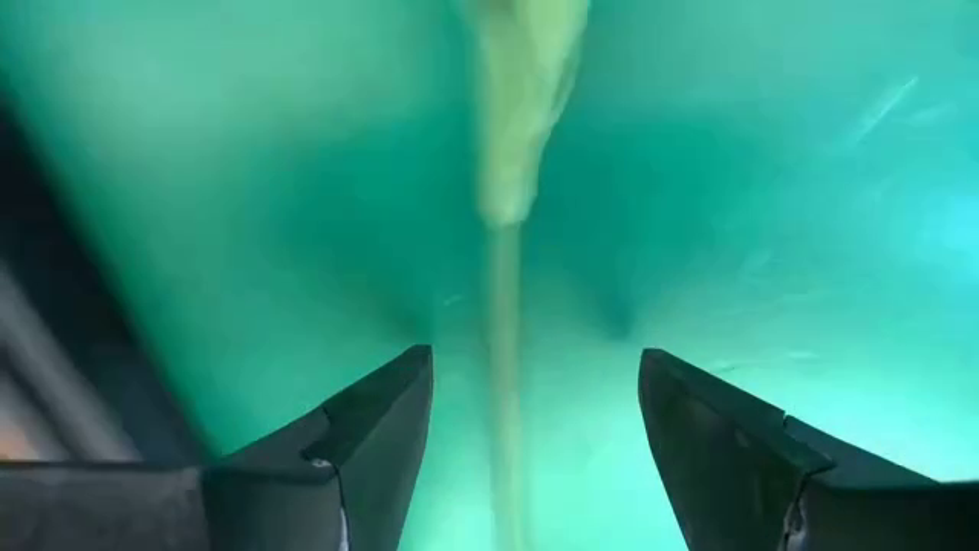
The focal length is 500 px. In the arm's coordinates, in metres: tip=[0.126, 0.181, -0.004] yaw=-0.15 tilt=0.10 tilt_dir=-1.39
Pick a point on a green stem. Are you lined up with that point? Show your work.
Green stem: at (502, 276)
Going straight down, the gripper lands at: (536, 348)
Error right in the picture ≈ -0.008 m
Error up in the picture ≈ 0.019 m
Picture right, in the arm's axes = (cos(yaw), sin(yaw)) = (cos(-0.15), sin(-0.15)) = (0.989, -0.149)
Picture up, in the arm's axes = (-sin(yaw), cos(yaw)) = (0.149, 0.989)
Move = error right × picture right + error up × picture up = -0.008 × (0.989, -0.149) + 0.019 × (0.149, 0.989) = (-0.005, 0.020) m
New position = tip + move = (0.126, 0.181) + (-0.005, 0.020) = (0.121, 0.201) m
Distance to move = √((-0.005)² + 0.020²) = 0.021 m
Lined up (within 0.02 m)? 0.021 ≥ 0.02, so no
